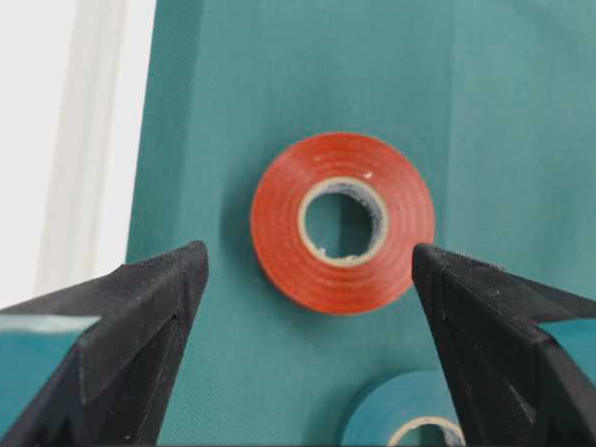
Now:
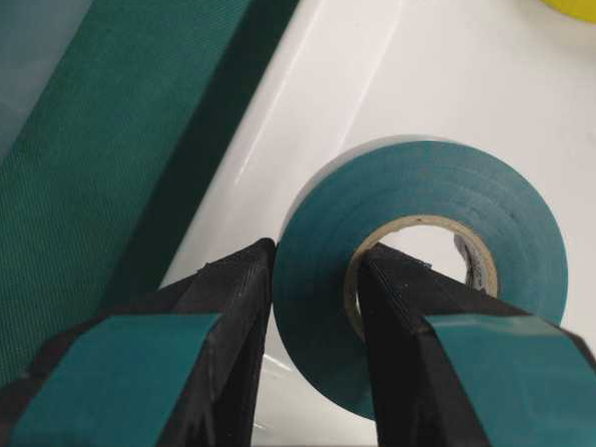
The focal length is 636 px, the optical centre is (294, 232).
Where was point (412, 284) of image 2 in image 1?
on the gripper
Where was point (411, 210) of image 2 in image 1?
moved
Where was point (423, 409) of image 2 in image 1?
on the gripper
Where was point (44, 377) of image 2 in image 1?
on the gripper
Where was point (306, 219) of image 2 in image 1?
moved
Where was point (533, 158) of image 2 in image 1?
out of view
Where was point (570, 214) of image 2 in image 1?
out of view
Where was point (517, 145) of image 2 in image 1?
out of view
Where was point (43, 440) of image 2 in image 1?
on the gripper
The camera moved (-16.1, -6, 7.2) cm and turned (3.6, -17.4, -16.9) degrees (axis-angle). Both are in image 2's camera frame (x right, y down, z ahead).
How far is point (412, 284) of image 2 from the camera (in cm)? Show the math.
Match in image 1: it moves with the camera, so can't triangulate
Depth ≈ 12.1 cm
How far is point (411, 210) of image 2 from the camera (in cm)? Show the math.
Match in image 1: it moved, so can't triangulate
Depth ≈ 13.7 cm
